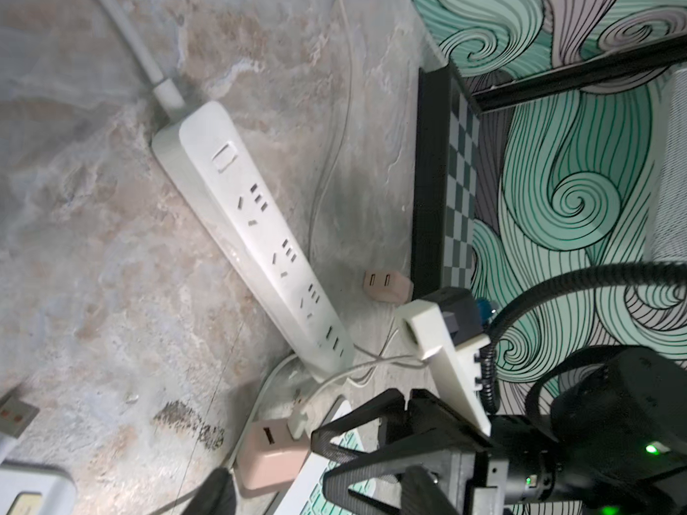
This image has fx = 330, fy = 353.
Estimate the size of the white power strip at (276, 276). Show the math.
Actual span ≈ 20.2 cm
Edge pixels: (182, 119), (335, 373)
Apparent span = √((335 − 182)² + (373 − 119)²) = 297 px
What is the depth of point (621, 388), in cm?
18.8
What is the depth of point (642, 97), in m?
0.568
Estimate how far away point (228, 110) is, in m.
0.218
